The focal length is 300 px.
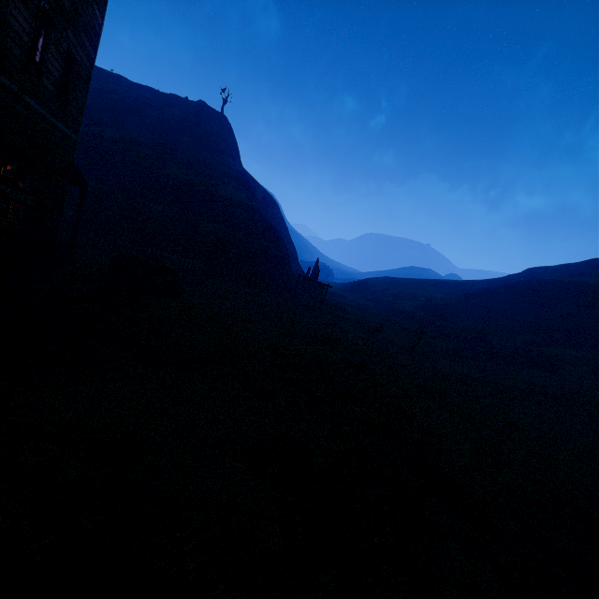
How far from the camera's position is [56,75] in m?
8.45

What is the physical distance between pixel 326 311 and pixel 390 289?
30894 mm

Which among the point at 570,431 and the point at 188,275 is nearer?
the point at 570,431

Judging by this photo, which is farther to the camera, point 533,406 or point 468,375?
point 468,375

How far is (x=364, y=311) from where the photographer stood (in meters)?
34.8

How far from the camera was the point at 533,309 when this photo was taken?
31312mm

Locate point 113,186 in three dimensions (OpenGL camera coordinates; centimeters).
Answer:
(-1537, 933, -2478)

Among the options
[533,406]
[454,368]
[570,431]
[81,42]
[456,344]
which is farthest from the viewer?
[456,344]

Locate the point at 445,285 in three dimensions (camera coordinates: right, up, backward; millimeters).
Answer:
(27051, 2506, -55312)

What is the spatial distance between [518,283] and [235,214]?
110 ft

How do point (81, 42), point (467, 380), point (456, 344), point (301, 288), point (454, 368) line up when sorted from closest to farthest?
point (81, 42) < point (467, 380) < point (454, 368) < point (301, 288) < point (456, 344)

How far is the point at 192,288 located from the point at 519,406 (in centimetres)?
1662

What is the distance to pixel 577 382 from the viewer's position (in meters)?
17.8

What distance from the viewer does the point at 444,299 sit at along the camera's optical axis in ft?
139

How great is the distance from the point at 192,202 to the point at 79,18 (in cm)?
1769

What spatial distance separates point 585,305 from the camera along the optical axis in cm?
2802

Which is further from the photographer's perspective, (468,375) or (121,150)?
(121,150)

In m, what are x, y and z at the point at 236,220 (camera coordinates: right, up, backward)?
(-5.85, 7.32, -27.72)

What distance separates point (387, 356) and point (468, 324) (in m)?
20.9

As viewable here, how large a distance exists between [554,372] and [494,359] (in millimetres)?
3559

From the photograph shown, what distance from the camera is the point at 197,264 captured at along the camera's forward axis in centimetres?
2152

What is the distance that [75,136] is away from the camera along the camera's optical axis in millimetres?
10805

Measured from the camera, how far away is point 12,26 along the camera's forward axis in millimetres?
6223
